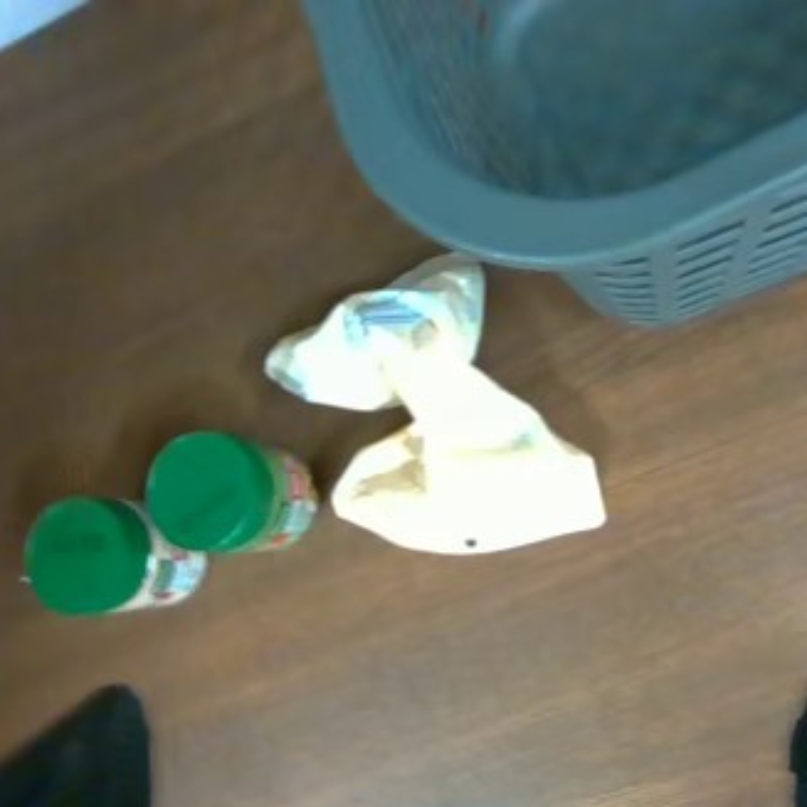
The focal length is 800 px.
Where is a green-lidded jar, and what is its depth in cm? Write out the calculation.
Pixel: (102, 566)
Opposite edges: (115, 499), (115, 610)
Size in the image = 610 - 499 = 111 px
Actual size ~ 6.2 cm
Distance = focal length * actual size / size in the image = 800 * 6.2 / 111 = 44.7 cm
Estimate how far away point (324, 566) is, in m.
0.504
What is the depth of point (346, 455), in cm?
50.9
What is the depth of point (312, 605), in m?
0.502
